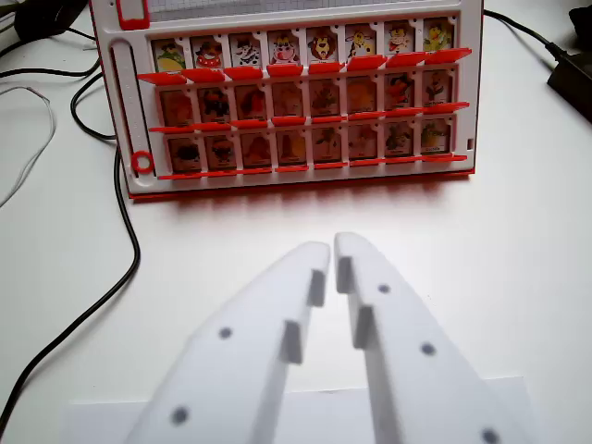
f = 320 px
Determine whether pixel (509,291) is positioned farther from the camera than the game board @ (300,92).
No
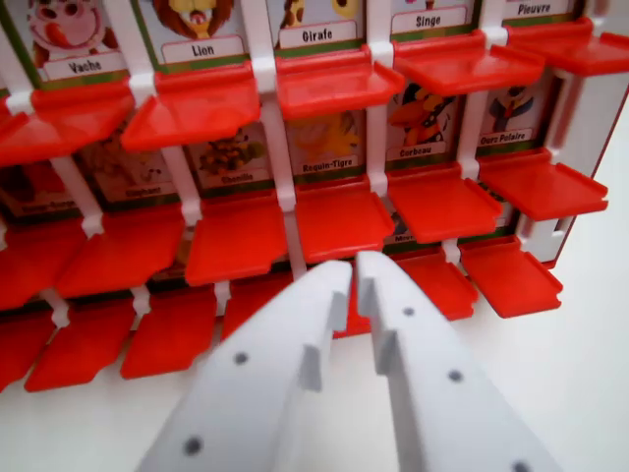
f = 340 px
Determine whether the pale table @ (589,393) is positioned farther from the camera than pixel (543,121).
Yes
